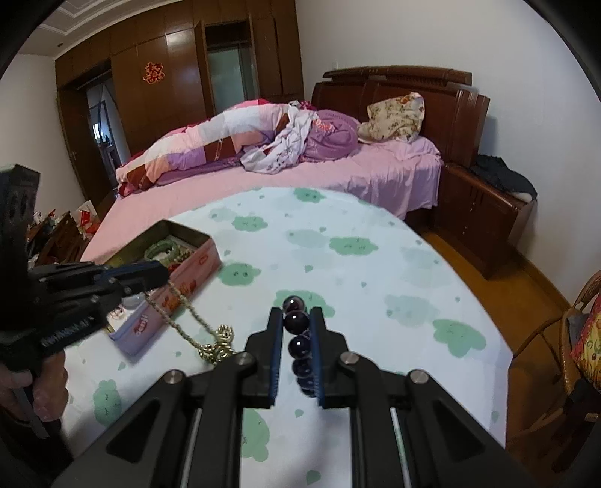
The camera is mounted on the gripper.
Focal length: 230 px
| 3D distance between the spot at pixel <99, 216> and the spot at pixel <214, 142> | 245.3 centimetres |
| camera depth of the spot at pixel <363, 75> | 150.6 centimetres |
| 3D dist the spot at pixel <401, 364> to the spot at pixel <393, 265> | 13.8 centimetres |
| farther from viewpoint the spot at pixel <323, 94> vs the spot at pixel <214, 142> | the spot at pixel <323, 94> |
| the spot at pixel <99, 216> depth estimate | 219.2 centimetres |
